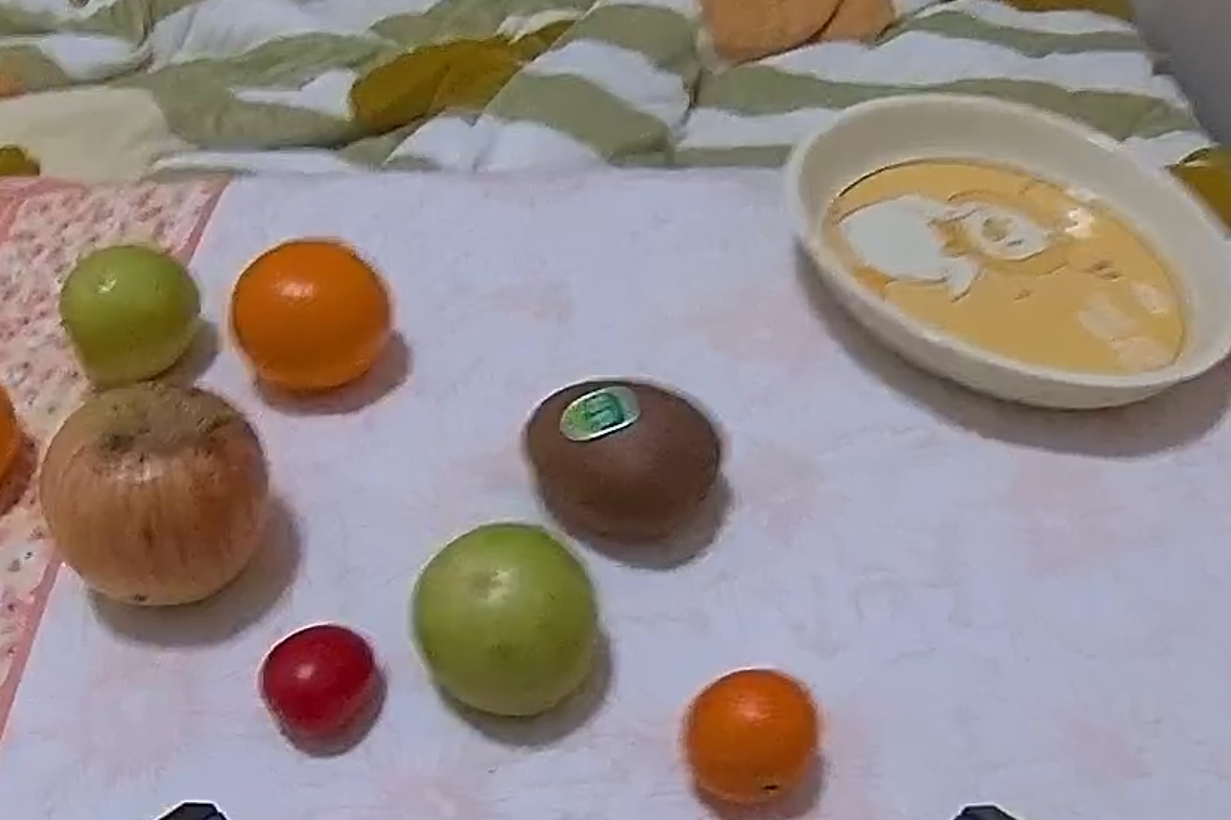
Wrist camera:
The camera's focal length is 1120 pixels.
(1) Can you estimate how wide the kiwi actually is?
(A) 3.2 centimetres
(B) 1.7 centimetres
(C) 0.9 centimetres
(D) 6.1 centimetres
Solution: (D)
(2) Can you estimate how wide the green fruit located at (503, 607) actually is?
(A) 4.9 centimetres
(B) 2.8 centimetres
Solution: (A)
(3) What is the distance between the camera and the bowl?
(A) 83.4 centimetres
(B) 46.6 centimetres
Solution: (B)
